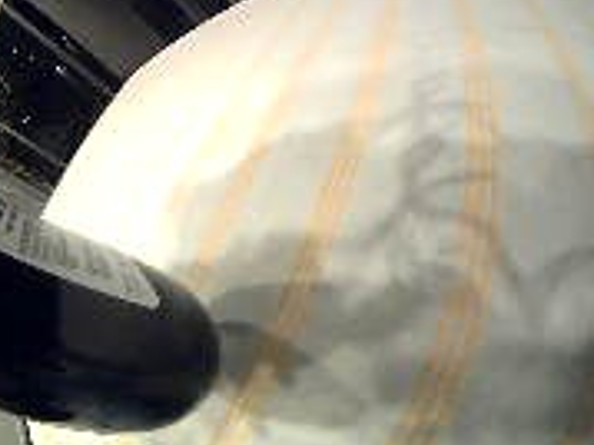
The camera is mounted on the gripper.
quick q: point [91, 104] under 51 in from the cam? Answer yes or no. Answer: No.
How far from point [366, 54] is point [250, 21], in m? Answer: Around 0.307 m.
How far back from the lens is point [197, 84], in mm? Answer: Around 287 mm.
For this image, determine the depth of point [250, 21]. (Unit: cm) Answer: Around 34.2 cm.
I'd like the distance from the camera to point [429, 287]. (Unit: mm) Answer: Around 83 mm.
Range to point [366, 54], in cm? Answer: Around 15.9 cm.
